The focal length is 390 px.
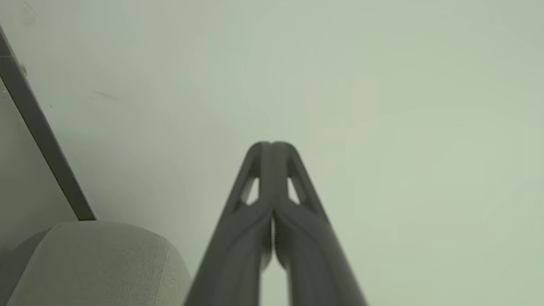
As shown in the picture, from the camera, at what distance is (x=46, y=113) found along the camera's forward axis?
2.531 feet

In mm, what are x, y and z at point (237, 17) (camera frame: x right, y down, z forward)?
(-52, -207, 580)

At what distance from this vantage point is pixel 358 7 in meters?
0.550

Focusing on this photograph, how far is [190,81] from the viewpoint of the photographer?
0.652 meters

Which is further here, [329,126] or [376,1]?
[329,126]

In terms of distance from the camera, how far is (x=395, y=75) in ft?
1.965

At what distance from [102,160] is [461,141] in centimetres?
69.0

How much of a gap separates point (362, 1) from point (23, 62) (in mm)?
617

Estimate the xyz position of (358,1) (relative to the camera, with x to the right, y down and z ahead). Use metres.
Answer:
(0.124, -0.219, 0.545)

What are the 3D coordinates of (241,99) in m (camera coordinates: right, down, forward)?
(-0.051, -0.091, 0.653)

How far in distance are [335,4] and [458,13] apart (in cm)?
17.5

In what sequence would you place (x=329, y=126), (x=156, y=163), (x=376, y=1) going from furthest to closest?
(x=156, y=163)
(x=329, y=126)
(x=376, y=1)

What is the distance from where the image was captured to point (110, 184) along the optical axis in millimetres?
841

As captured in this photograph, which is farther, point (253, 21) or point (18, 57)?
point (18, 57)

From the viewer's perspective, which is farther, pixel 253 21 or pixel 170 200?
pixel 170 200

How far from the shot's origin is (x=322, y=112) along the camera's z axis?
64.3 centimetres

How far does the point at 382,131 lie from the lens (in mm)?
654

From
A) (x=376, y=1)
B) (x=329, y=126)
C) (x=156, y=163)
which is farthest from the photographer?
(x=156, y=163)

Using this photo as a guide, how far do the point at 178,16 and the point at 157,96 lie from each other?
15.2 cm

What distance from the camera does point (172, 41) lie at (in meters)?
0.620

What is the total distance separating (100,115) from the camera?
2.525 feet

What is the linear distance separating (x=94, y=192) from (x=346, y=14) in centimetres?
64.1

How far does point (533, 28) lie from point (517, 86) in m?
0.094
